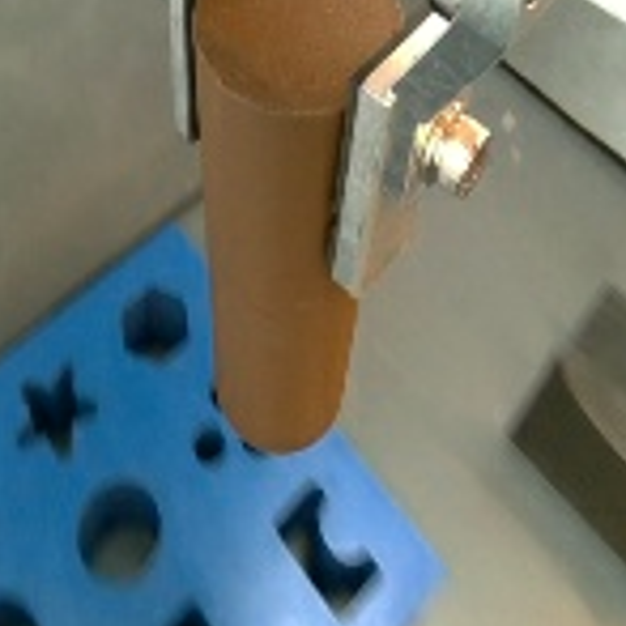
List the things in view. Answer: A brown cylinder, metal gripper fingers, a bolt, a blue board with shaped holes, a dark block-like object at the right and a grey surface.
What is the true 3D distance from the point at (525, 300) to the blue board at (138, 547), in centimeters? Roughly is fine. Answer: About 31 cm
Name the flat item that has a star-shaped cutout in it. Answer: It is a blue board with holes of different shapes.
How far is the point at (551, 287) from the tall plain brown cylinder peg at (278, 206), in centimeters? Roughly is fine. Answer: About 42 cm
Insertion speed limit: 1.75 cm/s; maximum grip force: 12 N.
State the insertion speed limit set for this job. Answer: The insertion speed limit is 1.75 cm/s.
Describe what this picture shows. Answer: A metal gripper holds a brown cylinder above a blue board with variously shaped holes, on a grey surface.
